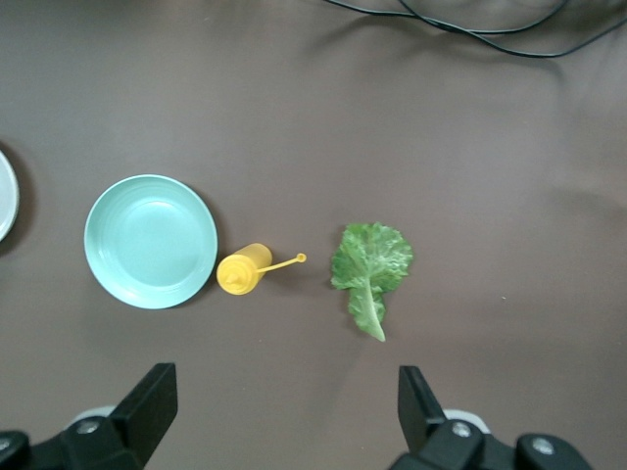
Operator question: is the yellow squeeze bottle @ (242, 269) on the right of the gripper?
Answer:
no
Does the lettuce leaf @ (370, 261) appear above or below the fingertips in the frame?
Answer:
The lettuce leaf @ (370, 261) appears above the fingertips in the frame.
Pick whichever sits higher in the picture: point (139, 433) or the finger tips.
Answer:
The finger tips are higher in the picture.
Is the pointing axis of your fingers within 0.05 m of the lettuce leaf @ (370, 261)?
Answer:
no
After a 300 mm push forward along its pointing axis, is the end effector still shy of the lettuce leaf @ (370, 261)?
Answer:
yes
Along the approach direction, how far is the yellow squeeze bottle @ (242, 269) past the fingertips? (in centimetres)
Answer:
The approach depth from the fingertips to the yellow squeeze bottle @ (242, 269) is about 26.9 cm.
